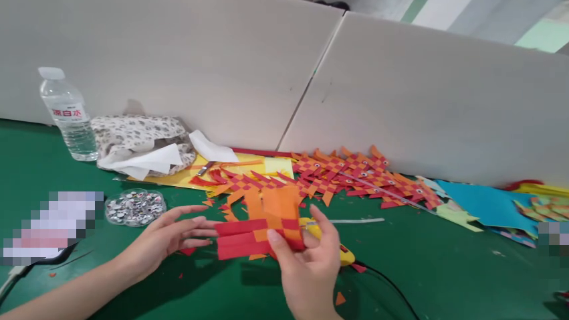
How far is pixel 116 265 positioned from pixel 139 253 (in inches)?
1.01

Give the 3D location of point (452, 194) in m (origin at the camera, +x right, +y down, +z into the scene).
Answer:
(0.470, 0.140, 0.721)

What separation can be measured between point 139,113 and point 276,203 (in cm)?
47.9

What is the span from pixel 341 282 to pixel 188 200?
0.310 metres

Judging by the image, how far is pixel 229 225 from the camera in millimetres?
241

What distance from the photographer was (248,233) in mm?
242

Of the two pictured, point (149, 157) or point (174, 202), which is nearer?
point (174, 202)

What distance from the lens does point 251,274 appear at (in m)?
0.270

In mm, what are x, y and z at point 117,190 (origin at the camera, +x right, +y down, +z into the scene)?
(-319, 75, 334)

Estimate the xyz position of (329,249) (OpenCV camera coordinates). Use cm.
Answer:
(4.8, 12.7, 22.8)

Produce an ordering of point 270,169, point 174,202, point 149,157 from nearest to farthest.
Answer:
1. point 174,202
2. point 149,157
3. point 270,169

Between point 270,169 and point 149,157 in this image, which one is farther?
point 270,169

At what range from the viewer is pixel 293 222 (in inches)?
9.30

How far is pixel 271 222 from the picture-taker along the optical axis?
243 millimetres

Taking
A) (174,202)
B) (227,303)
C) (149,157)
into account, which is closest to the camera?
(227,303)

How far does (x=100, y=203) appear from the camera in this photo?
288 millimetres

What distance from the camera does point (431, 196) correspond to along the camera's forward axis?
65.6 cm

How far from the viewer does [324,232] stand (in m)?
0.243

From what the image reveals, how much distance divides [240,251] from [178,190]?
0.235 meters

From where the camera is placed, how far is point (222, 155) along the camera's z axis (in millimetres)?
541

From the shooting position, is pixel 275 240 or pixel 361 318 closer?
pixel 275 240

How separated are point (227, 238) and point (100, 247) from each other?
200 mm

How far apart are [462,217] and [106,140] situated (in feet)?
2.815
